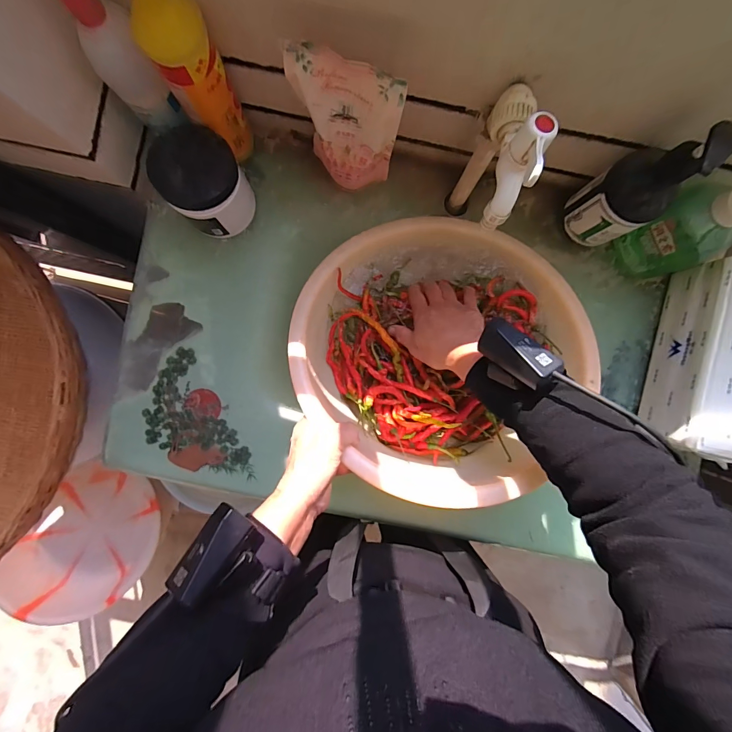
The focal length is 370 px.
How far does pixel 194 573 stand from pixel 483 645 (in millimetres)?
201

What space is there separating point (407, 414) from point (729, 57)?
40.7cm

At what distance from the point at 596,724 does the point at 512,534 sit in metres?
0.317

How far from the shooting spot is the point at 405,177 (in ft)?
1.540

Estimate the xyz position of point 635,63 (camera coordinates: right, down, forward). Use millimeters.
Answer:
(219, -246, 300)

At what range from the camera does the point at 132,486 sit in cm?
88.8

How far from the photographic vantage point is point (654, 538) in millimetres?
233

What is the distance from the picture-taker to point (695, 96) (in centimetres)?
30.8

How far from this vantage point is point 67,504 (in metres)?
0.849

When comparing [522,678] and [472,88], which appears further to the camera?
[472,88]

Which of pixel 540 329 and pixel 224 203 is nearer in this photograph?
pixel 224 203

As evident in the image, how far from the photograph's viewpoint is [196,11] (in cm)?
30.2

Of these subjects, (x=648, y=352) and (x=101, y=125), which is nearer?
(x=101, y=125)

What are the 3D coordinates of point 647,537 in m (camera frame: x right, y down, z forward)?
(0.180, 0.110, 0.236)

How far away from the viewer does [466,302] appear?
0.464m

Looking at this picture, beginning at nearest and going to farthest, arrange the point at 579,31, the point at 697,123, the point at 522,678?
1. the point at 522,678
2. the point at 579,31
3. the point at 697,123

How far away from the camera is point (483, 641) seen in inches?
9.59

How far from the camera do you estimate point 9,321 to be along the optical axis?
490mm

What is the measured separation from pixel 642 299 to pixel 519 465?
0.945 feet

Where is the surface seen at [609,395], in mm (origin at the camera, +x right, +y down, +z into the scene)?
(323, 39, 488)

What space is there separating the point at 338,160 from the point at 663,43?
0.298 metres

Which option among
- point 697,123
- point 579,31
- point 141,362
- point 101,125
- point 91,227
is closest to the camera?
point 579,31

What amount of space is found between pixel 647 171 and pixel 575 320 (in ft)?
0.515
